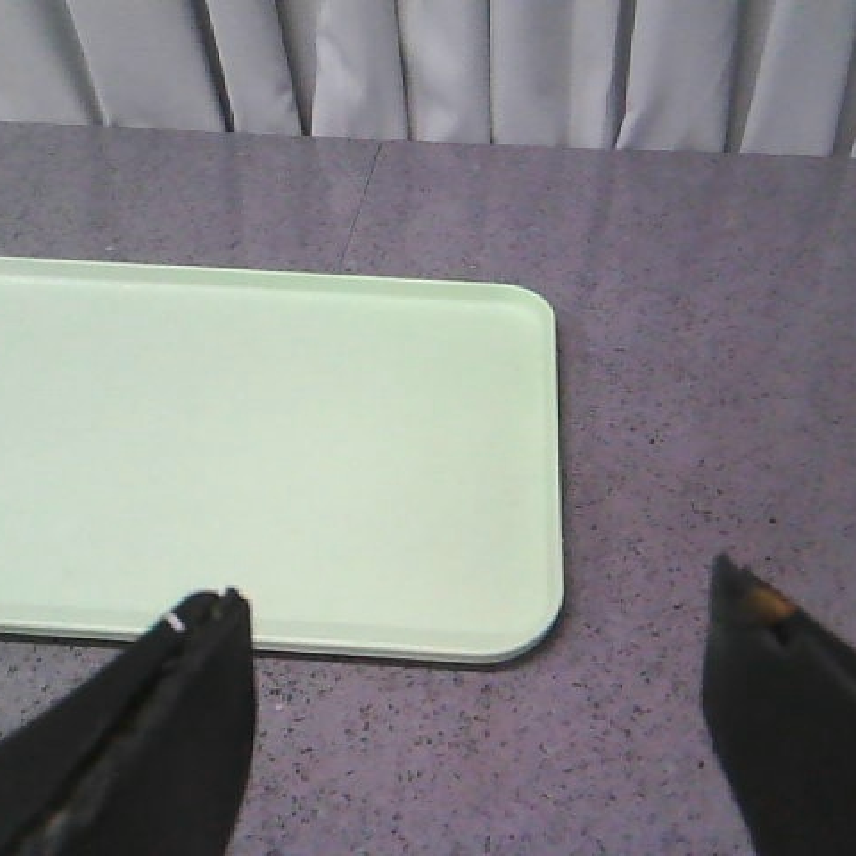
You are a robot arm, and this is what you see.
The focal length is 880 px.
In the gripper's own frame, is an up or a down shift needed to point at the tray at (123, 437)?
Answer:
down
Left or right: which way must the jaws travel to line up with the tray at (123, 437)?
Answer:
left
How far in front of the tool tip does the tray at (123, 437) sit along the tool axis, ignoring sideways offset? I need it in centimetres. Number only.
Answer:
30.1
